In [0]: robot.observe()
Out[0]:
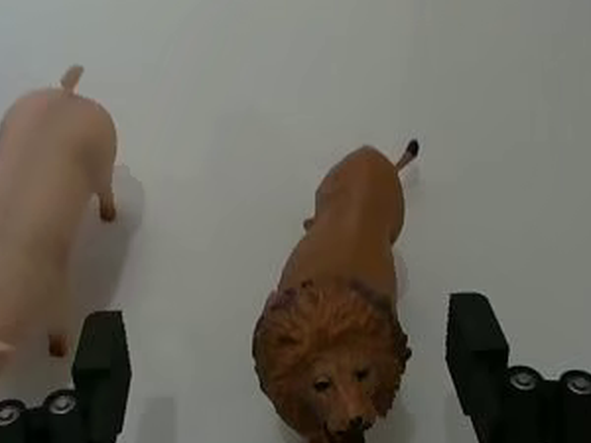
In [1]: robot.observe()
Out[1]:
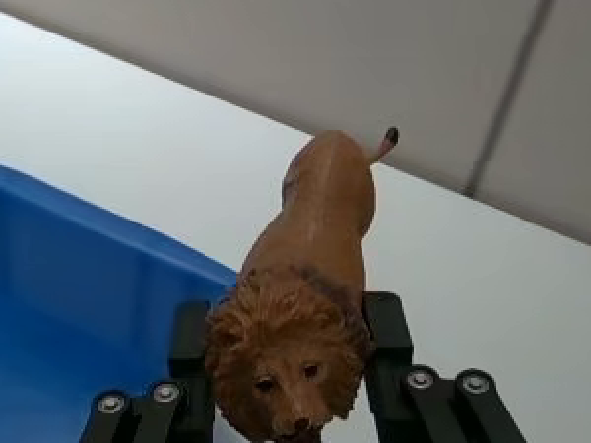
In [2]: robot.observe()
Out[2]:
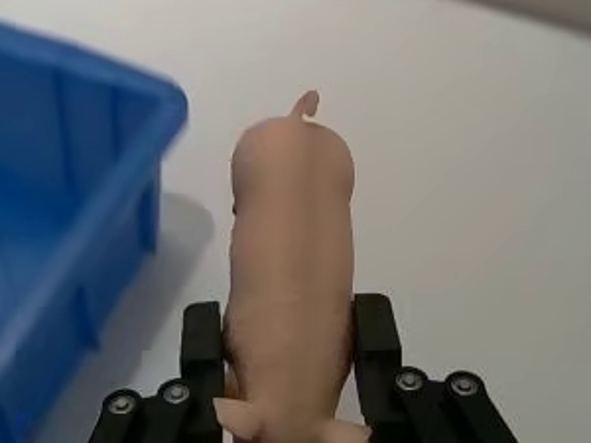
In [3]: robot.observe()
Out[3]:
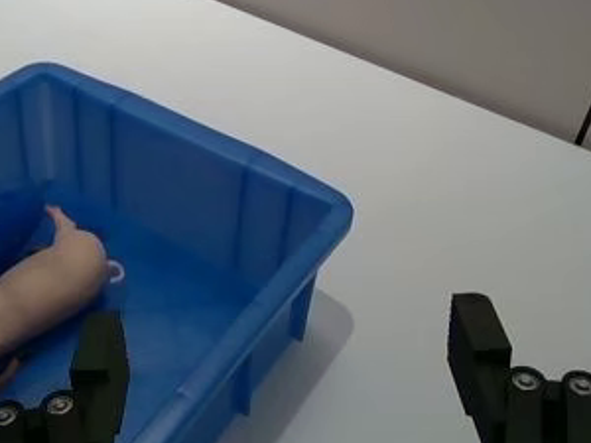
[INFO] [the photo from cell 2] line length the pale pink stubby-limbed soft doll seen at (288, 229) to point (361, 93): 0.233 metres
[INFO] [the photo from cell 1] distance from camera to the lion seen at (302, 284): 0.161 metres
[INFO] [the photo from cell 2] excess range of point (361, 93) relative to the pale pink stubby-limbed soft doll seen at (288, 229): 0.221 metres
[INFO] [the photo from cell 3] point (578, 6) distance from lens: 0.465 metres
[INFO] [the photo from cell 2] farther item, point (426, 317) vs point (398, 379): Point (426, 317)
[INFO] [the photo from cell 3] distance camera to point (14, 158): 0.380 metres
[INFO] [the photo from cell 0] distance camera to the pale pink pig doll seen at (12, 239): 0.181 metres
